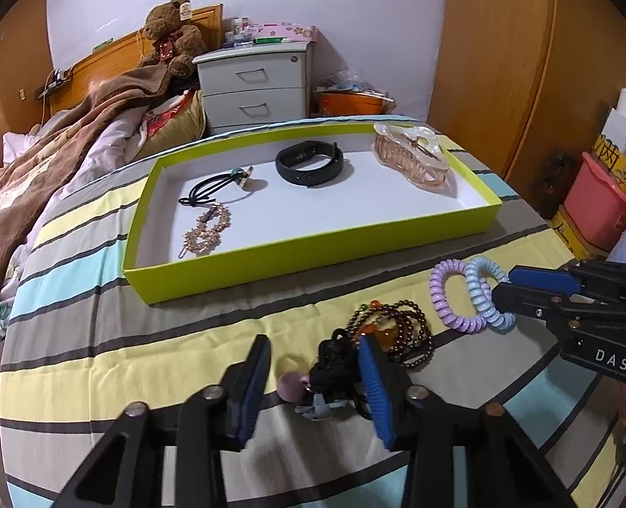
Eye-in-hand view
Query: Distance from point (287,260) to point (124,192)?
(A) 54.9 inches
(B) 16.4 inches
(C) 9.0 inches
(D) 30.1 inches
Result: C
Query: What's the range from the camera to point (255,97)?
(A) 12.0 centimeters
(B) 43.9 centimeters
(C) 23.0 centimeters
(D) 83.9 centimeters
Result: D
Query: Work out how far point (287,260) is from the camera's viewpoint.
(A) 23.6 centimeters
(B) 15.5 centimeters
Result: B
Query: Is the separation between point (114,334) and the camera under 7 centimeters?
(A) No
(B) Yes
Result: A
